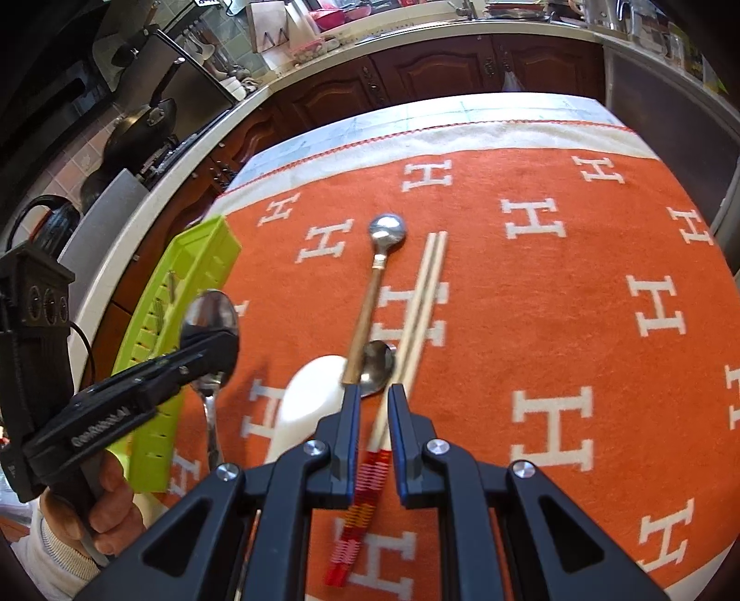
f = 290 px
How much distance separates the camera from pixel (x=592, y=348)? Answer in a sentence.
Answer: In camera coordinates, pixel (x=592, y=348) has a depth of 12.3 centimetres.
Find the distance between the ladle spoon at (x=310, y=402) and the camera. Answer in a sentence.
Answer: From the lens, the ladle spoon at (x=310, y=402) is about 15.9 centimetres away.
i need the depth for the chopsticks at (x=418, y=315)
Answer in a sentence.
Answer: The camera depth at the chopsticks at (x=418, y=315) is 17.3 centimetres.
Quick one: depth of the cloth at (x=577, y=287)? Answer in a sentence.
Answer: From the look of it, the cloth at (x=577, y=287) is 14.2 centimetres from the camera.
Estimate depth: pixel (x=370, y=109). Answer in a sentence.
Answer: The z-distance from the camera to pixel (x=370, y=109) is 73.3 centimetres.
